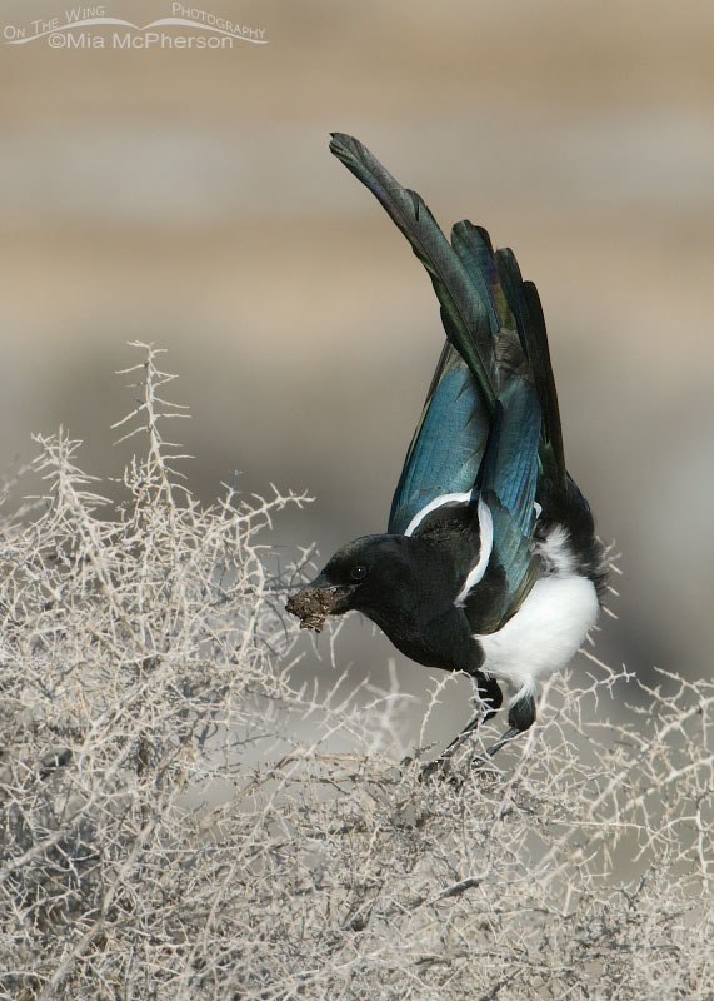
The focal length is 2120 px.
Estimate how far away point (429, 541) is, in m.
1.296
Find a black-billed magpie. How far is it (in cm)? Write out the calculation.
Location: (477, 488)
Edge pixels: (457, 223), (492, 753)
Size in pixels = √((492 − 457)² + (753 − 223)²) = 531 px
True size ≈ 34.0 cm
Depth = focal length × true size / size in pixels = 2120 × 34.0 / 531 = 135.7 cm
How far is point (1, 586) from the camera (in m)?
1.104
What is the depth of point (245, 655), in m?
1.089
